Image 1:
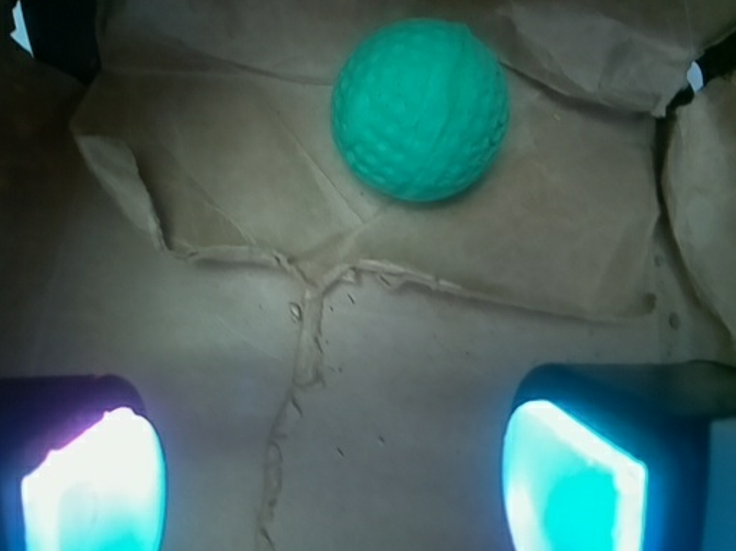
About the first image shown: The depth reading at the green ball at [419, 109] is 3.7 inches.
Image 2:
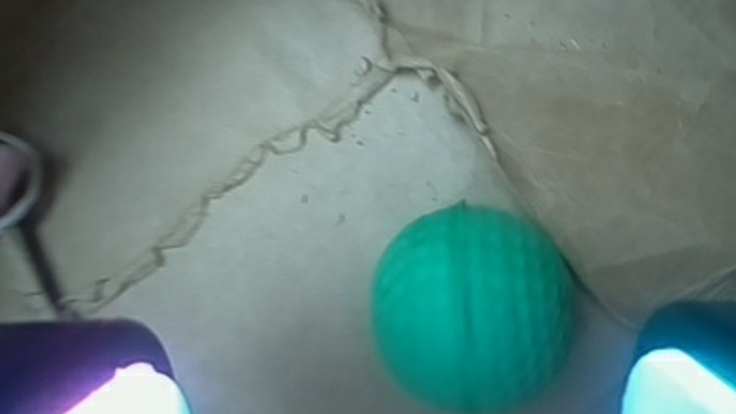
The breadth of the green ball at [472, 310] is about 1.7 inches.
